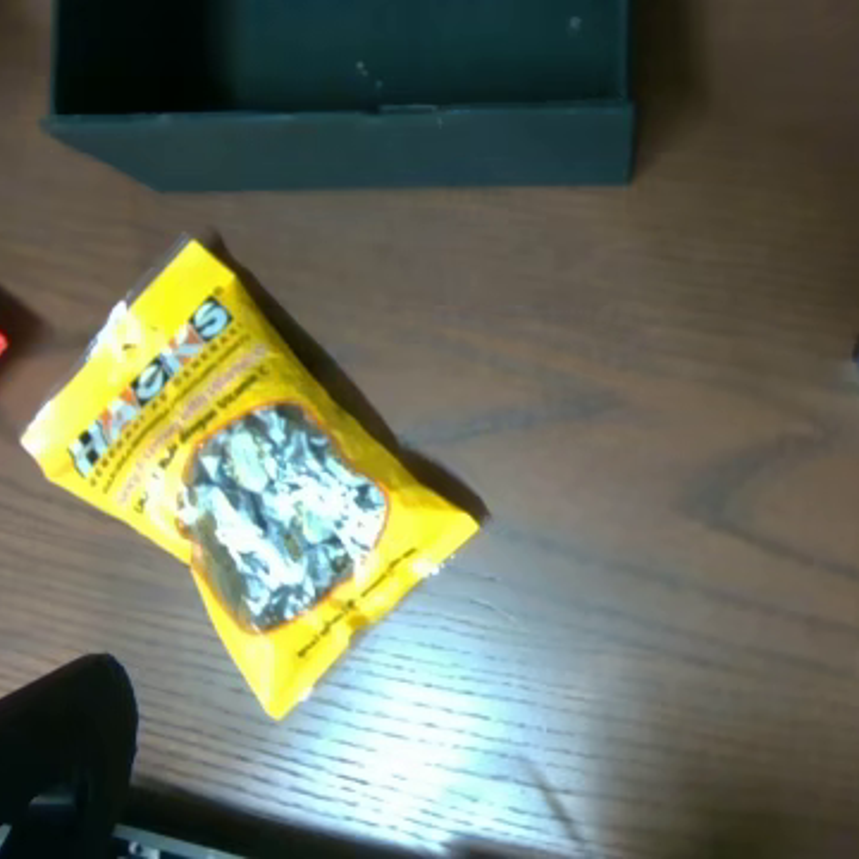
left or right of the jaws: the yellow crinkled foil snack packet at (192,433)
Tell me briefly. left
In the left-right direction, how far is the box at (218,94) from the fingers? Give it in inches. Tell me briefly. Maybe 4.8 inches to the left.
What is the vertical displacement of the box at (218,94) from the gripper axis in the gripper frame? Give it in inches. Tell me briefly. 2.5 inches up.
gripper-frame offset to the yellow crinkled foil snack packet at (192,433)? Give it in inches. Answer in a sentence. The gripper should go 4.7 inches to the left, 2.2 inches down and 7.8 inches forward.
